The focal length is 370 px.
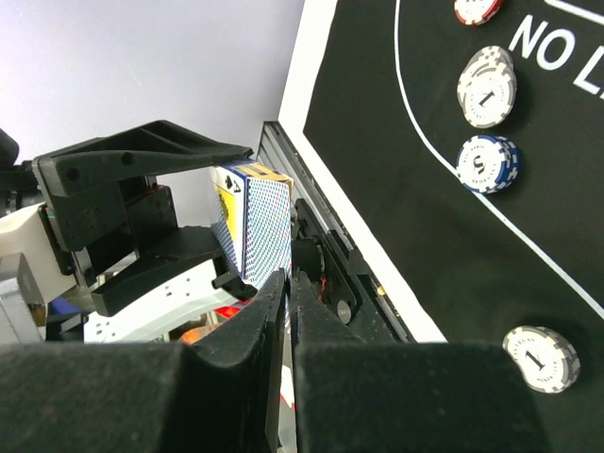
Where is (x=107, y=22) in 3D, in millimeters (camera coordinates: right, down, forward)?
(-259, -271, 480)

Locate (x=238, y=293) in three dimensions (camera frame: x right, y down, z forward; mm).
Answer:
(-81, 78, 451)

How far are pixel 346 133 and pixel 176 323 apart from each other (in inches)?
12.37

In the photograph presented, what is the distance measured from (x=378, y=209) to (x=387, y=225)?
0.072 ft

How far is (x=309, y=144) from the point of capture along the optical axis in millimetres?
535

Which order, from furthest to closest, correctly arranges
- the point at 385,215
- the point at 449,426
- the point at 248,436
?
1. the point at 385,215
2. the point at 248,436
3. the point at 449,426

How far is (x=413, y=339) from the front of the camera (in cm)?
38.4

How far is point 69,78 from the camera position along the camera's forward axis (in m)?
0.509

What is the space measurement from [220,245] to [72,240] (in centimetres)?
9.7

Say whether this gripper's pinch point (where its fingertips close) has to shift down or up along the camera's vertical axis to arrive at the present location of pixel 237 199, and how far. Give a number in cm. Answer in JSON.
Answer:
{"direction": "up", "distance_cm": 3.8}

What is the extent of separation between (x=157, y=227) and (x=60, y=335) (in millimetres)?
269

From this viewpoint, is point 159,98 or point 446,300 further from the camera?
point 159,98

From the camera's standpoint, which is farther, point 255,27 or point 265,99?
point 265,99

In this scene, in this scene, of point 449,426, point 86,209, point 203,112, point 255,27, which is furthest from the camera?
point 203,112

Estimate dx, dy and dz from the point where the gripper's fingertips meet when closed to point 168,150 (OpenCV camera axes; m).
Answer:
(-0.087, -0.073, 0.104)

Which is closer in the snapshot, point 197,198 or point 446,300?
point 446,300

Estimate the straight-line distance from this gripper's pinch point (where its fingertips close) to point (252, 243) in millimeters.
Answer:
82

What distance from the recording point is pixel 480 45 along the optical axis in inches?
10.71

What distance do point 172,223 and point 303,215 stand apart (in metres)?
0.268

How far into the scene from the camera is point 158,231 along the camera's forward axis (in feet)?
0.985

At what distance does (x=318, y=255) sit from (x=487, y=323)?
0.252 meters

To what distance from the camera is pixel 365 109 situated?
407 millimetres

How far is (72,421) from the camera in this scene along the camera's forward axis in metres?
0.030

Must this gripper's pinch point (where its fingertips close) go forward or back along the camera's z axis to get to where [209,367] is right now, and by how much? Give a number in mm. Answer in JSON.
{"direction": "back", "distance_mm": 108}

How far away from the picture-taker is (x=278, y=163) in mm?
644

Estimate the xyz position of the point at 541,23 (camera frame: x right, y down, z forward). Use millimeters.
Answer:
(151, -131, 233)

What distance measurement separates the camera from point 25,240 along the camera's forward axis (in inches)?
9.10
